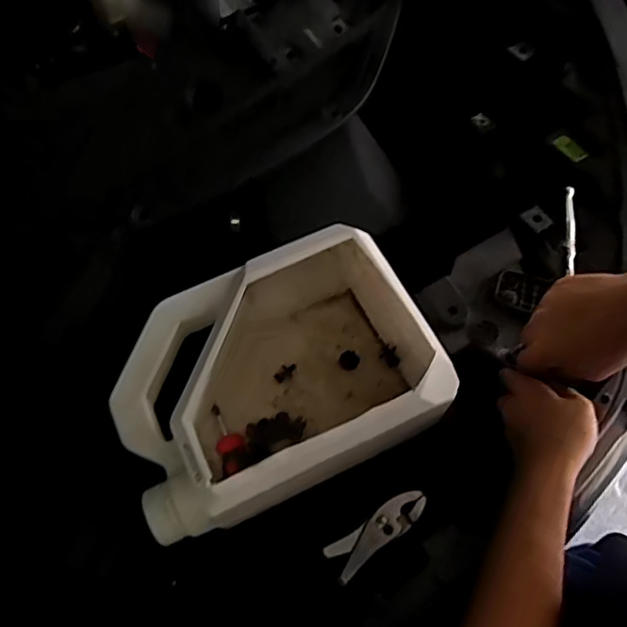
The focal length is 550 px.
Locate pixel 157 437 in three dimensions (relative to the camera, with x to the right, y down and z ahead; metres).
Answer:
(-0.135, 0.107, 0.468)

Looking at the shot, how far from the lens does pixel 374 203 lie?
0.71 metres

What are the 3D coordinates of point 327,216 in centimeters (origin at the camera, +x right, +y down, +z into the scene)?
(1.8, -12.6, 72.3)

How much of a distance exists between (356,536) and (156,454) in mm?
193

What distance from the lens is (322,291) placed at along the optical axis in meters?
0.59

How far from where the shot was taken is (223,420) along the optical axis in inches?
20.53

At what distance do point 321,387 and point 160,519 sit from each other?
19.5 centimetres

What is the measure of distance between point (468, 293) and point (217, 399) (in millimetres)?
288

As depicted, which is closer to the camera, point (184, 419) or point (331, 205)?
point (184, 419)

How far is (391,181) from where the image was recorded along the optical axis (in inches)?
28.57

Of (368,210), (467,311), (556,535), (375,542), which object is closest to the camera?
(556,535)

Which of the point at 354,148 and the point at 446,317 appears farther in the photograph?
the point at 354,148

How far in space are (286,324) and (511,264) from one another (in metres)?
0.26

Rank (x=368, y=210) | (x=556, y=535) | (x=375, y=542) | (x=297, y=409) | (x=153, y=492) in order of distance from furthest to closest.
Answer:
(x=368, y=210), (x=297, y=409), (x=375, y=542), (x=153, y=492), (x=556, y=535)

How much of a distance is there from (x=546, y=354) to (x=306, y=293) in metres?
0.24

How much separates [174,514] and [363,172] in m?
0.48

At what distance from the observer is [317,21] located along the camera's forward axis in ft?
2.48

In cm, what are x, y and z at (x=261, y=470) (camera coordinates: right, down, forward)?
(-4.0, 12.0, 40.9)

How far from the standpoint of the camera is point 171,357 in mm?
505

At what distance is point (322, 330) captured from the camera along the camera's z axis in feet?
1.91

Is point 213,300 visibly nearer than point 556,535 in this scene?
No

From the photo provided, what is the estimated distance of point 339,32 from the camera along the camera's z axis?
0.76m

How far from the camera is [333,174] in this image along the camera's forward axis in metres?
0.70
